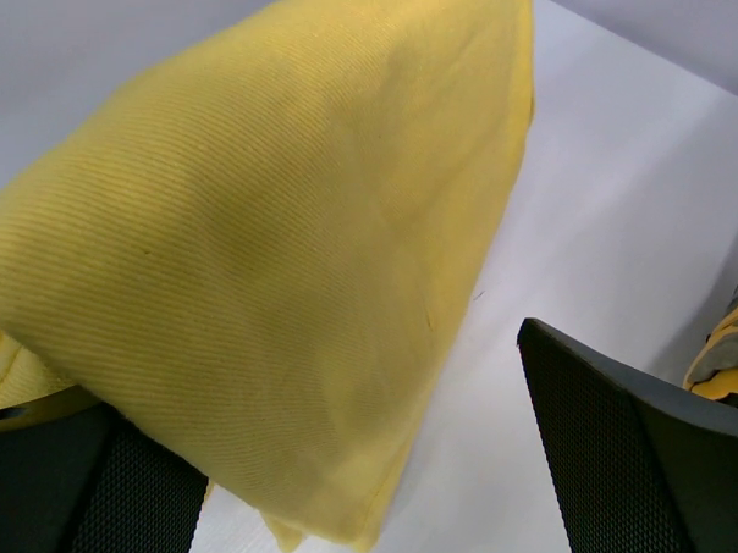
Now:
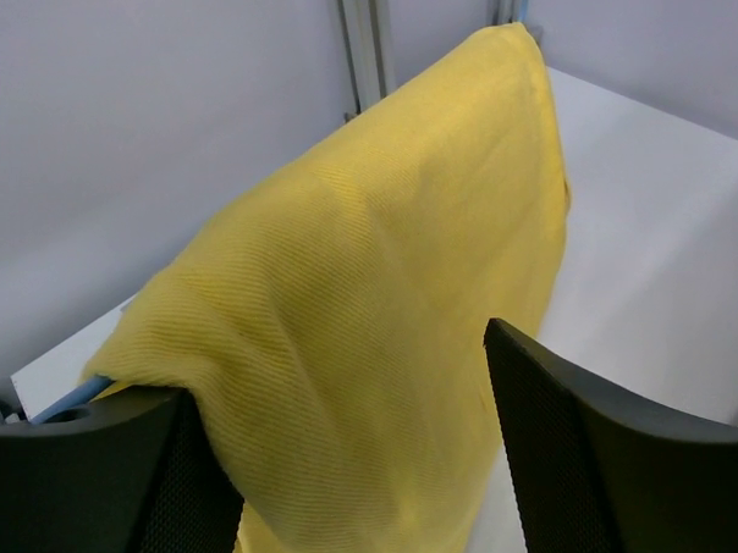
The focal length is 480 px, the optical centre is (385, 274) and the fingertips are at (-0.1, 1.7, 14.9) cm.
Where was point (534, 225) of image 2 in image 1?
[498, 137]
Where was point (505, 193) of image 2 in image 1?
[473, 98]
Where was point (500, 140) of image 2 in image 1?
[475, 36]
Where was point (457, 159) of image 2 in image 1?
[429, 52]
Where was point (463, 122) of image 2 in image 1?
[439, 6]
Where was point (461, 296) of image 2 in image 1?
[418, 210]
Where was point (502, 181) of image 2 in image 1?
[472, 84]
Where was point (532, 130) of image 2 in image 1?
[507, 28]
